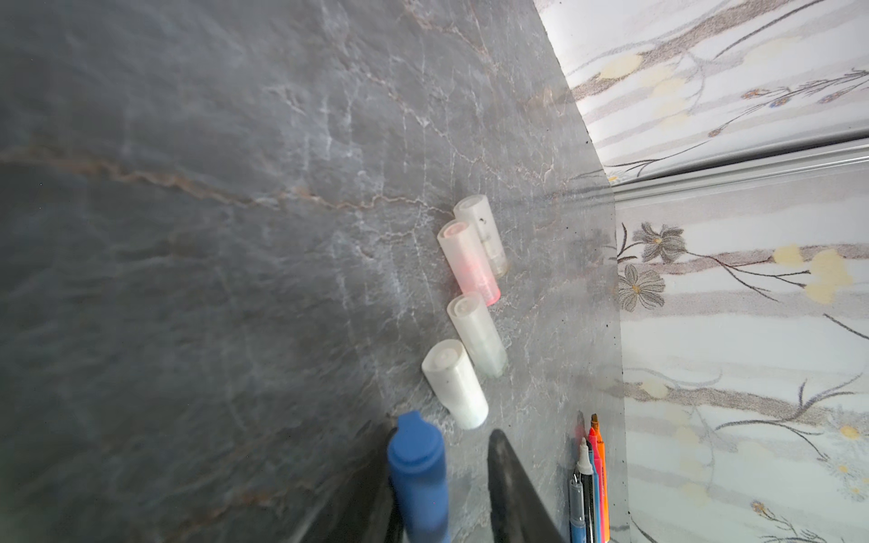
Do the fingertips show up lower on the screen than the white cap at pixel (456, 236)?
yes

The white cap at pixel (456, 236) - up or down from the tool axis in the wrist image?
up

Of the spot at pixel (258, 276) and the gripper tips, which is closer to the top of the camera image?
the spot at pixel (258, 276)

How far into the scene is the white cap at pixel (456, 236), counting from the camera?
0.117 m

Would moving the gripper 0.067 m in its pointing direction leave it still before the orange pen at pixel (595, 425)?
yes

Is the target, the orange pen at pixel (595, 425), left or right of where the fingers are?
right

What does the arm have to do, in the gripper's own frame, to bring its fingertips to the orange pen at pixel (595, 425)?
0.162 m to the right, then 0.194 m down, then 0.153 m forward

